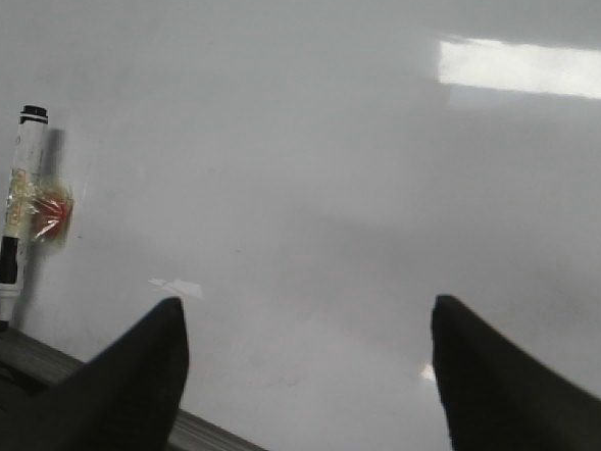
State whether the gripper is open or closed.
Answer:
Open
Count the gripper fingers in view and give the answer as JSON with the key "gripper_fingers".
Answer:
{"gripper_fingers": 2}
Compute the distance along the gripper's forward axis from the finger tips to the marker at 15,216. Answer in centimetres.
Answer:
20.1 centimetres.
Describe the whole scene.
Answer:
A pale, slightly glossy surface fills most of the view, with a bright reflection at the upper right. At the left edge lies a white marker with black ends, next to a small red item in what looks like a clear wrapper. Two dark, blurry gripper fingers reach in from the bottom, and a dark edge of the surface runs across the lower left.
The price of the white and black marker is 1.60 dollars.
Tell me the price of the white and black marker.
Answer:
1.60 dollars
